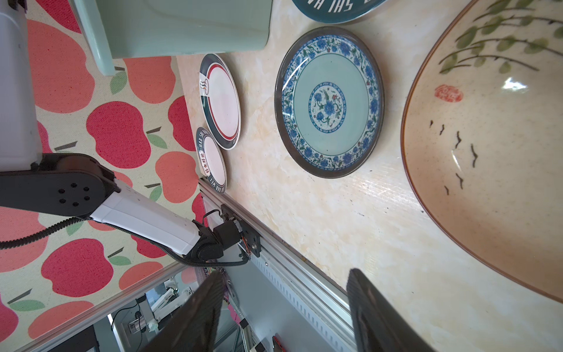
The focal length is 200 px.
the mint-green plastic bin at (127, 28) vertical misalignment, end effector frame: Up 11.2 cm.
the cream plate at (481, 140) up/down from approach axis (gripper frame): Up 4.2 cm.
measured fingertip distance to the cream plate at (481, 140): 16.1 cm.
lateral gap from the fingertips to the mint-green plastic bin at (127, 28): Left 13.2 cm.
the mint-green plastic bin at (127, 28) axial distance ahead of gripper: 13.9 cm.
